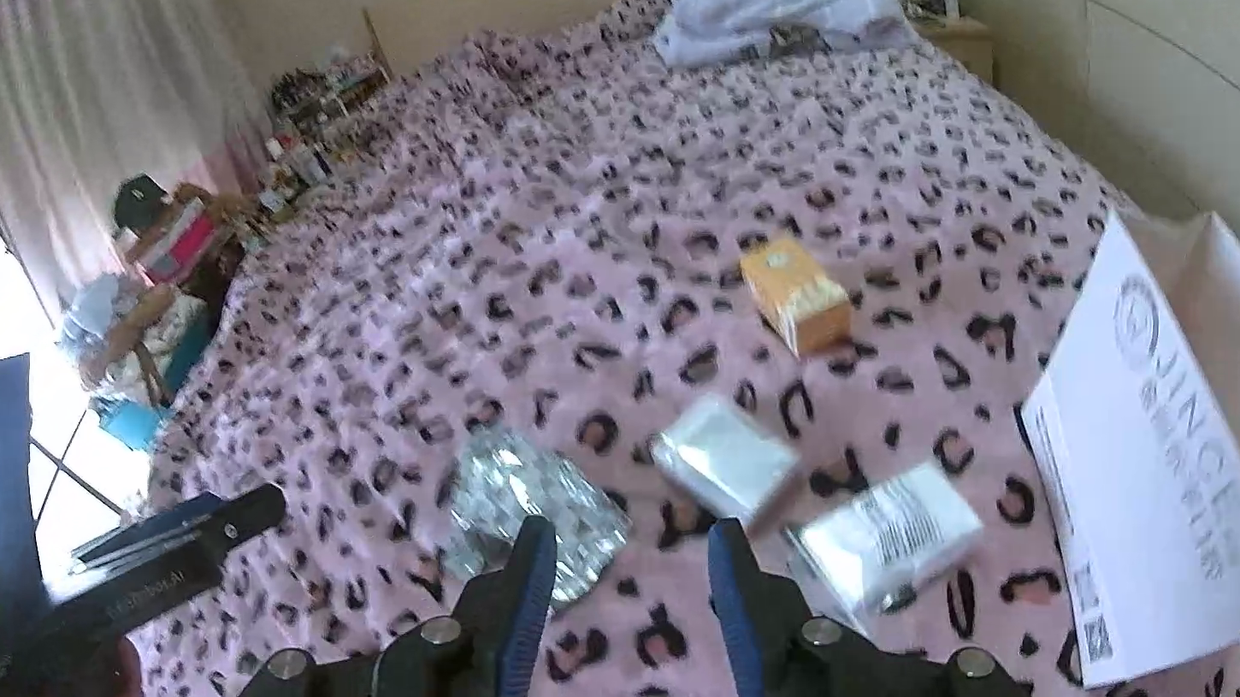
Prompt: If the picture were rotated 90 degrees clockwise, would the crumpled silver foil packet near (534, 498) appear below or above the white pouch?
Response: Above.

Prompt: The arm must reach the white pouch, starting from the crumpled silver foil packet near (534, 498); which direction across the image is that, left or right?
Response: Right.

